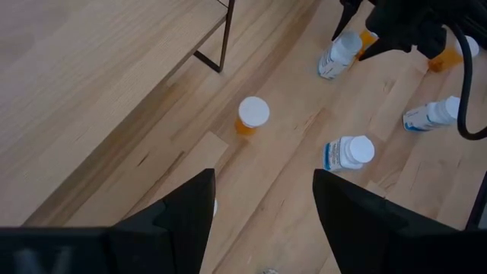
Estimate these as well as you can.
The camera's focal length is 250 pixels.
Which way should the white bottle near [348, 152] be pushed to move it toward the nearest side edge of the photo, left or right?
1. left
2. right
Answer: 2
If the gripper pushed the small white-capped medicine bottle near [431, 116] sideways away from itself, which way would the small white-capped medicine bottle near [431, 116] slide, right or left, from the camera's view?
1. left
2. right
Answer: 2
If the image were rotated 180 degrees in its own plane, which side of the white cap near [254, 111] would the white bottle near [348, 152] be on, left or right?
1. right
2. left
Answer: 2
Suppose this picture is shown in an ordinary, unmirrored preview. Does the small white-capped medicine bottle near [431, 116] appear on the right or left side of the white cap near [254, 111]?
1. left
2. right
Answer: 2
